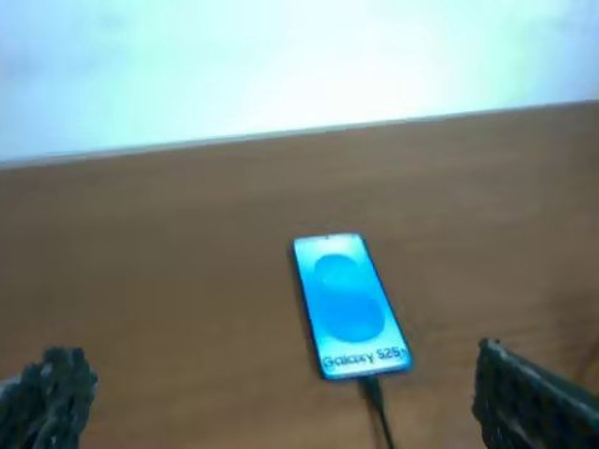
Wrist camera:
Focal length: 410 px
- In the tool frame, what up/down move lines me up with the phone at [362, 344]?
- Down 167 millimetres.
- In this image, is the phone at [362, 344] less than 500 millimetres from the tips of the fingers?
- Yes.
